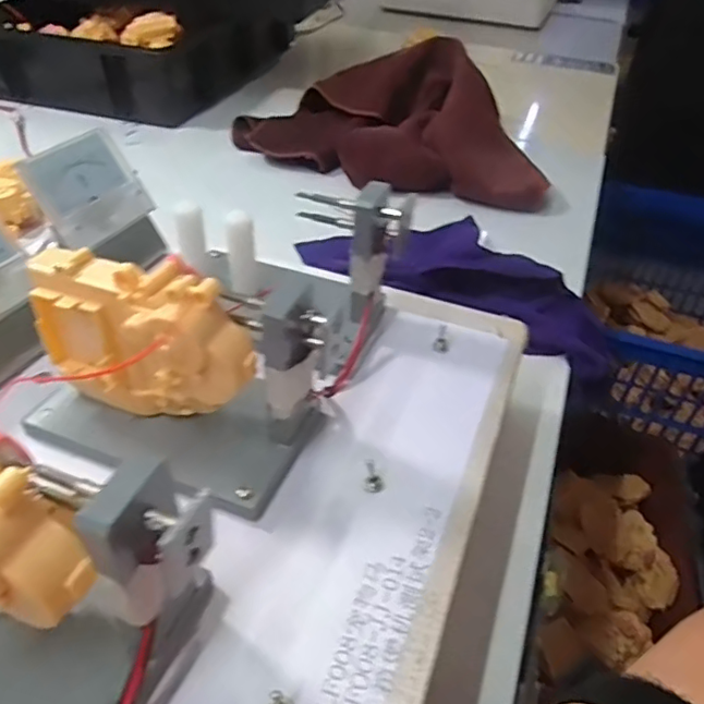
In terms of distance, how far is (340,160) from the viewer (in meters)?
0.654

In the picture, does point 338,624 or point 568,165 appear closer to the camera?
point 338,624

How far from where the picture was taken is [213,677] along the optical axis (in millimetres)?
206

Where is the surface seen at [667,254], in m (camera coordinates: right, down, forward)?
(0.814, -0.252, 1.575)

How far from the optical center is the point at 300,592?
230 millimetres

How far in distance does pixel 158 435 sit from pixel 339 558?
98 mm

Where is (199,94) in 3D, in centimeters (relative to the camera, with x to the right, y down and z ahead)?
(-19.4, -32.9, 77.9)

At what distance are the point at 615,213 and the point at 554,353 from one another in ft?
4.190

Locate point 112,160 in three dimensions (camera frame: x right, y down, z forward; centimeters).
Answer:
(-14.4, -11.5, 36.6)

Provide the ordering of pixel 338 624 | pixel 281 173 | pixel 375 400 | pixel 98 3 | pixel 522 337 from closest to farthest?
pixel 338 624
pixel 375 400
pixel 522 337
pixel 281 173
pixel 98 3

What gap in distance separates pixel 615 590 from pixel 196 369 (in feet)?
2.955

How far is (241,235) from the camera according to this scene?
0.331 meters

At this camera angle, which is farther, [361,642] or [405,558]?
[405,558]

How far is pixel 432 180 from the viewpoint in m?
0.620

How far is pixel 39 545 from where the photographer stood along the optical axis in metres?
0.170

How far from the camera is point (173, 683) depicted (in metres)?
0.203

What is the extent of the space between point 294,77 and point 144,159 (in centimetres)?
70.5

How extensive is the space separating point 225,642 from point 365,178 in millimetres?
515

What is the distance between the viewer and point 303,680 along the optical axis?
206 millimetres

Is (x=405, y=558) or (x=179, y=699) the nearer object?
(x=179, y=699)

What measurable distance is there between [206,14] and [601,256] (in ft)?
3.765

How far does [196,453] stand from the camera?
0.266 meters

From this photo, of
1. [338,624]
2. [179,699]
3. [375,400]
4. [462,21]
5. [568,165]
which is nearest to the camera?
[179,699]
